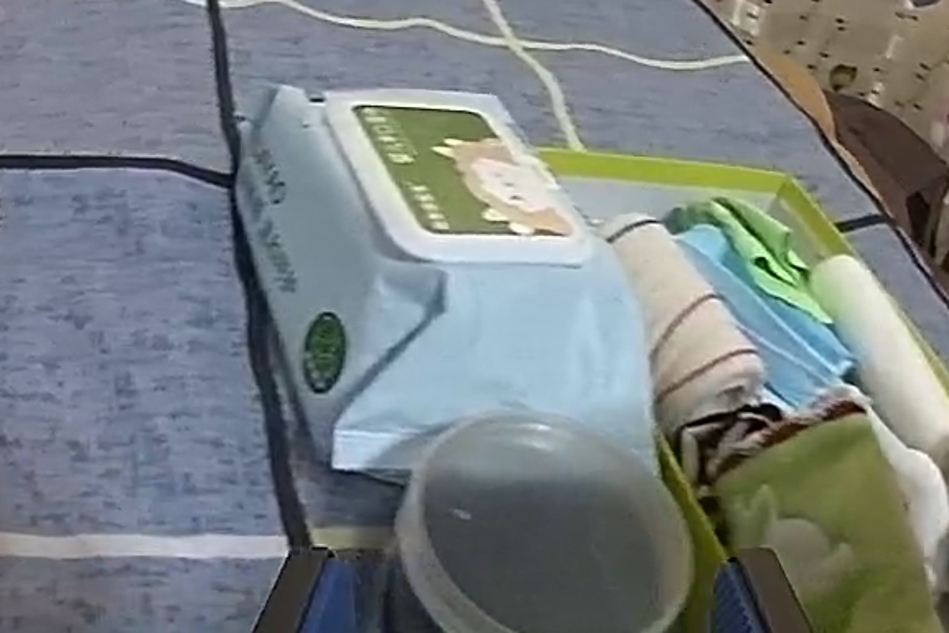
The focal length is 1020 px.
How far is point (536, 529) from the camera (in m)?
0.236
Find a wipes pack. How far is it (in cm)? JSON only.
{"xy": [432, 272], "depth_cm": 27.0}
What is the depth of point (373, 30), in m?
0.502
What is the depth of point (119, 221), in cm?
33.6
